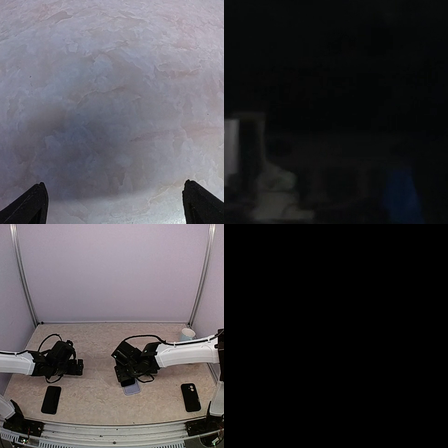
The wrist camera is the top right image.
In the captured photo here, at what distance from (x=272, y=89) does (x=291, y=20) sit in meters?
0.026

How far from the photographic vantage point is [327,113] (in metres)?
0.169

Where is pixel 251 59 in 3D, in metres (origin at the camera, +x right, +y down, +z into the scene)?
(-0.030, -0.019, 0.165)

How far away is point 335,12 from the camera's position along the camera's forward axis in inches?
6.57

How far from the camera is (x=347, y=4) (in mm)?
167

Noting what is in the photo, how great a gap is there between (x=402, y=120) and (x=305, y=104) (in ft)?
0.120

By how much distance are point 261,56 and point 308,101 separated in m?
0.023

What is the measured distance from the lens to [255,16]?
0.540ft

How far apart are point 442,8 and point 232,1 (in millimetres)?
78

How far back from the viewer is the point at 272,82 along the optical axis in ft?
0.546

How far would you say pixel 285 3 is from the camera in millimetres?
165

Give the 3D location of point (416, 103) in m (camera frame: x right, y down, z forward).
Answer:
(0.030, -0.003, 0.172)

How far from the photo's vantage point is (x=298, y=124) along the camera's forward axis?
0.551 ft

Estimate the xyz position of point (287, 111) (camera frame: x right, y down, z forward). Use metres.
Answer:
(-0.017, 0.000, 0.167)

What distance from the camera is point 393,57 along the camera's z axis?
0.169 meters

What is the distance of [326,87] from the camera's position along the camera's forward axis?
0.550ft
